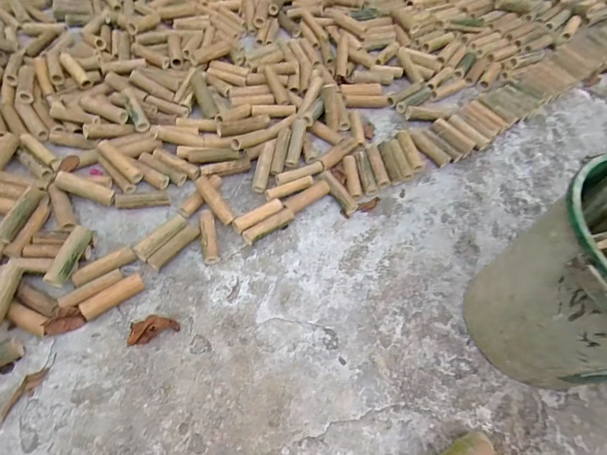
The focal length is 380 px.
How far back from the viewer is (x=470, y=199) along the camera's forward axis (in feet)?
4.849

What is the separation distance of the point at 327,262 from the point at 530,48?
5.575ft

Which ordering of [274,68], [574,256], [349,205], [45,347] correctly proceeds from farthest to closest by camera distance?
[274,68]
[349,205]
[45,347]
[574,256]

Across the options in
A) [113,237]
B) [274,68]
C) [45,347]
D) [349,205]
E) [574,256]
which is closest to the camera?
[574,256]

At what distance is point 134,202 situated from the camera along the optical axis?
122.6 centimetres

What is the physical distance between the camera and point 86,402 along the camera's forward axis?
92.5 centimetres

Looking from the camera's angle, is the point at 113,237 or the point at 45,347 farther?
the point at 113,237

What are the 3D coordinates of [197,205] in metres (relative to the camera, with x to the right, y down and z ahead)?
(-0.368, -0.075, 1.270)

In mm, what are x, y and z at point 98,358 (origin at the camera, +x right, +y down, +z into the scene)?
(-561, 360, 986)

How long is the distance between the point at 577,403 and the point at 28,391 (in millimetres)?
1482

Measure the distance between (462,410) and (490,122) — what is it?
1.150 meters

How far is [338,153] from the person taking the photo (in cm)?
148.2

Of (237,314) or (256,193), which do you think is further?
(256,193)

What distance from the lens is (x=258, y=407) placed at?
0.990 metres

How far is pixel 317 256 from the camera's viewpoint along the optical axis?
1.274 metres

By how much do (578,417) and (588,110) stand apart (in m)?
1.448

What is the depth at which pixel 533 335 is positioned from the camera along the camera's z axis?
96.7cm

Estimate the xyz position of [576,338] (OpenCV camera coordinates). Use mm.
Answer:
(581, 237, 873)

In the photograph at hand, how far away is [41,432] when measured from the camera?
2.863ft

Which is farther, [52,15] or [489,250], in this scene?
[52,15]

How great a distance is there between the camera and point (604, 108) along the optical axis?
1.925 meters

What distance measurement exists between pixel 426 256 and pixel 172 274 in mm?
837

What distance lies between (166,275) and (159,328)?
196 mm
